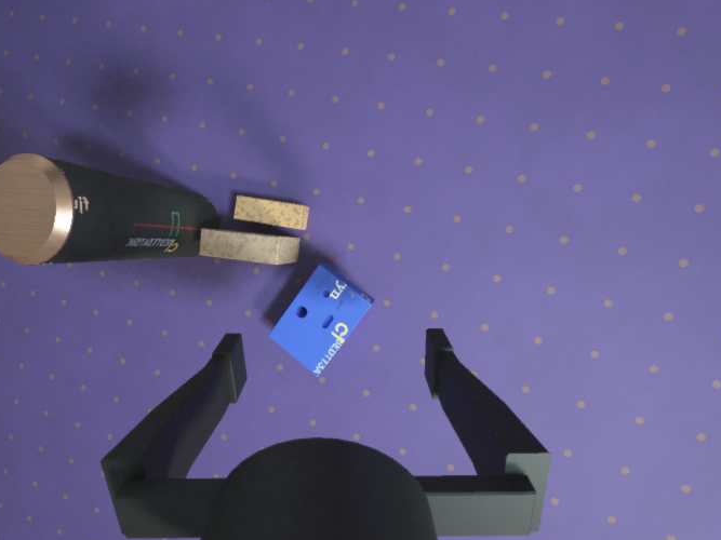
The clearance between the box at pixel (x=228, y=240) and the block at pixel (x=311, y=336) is 19 millimeters.
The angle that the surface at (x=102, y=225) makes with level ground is 90 deg.
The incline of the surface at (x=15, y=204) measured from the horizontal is 0 deg.
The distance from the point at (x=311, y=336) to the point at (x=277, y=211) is 96 millimeters.
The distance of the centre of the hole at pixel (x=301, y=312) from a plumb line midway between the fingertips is 42 millimeters.
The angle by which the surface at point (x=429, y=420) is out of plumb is 90 deg.
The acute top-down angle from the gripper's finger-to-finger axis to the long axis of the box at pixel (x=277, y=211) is 11 deg.
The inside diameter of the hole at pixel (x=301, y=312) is 9 millimeters.
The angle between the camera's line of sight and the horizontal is 81 deg.
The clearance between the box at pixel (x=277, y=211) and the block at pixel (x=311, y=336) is 30 millimeters.
